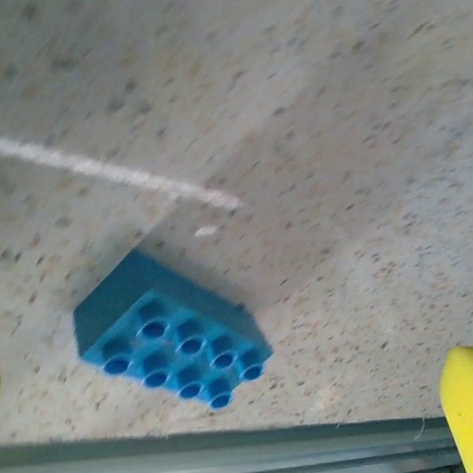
Q1. how far left-right is the blue brick at (171, 341) relative to the hand
(in millimetres) Just the number. Count right as positive.
A1. -14

Q2. The blue brick at (171, 341): still ahead of the fingertips after they advance 10 millimetres in the direction they face?
A2. Yes.

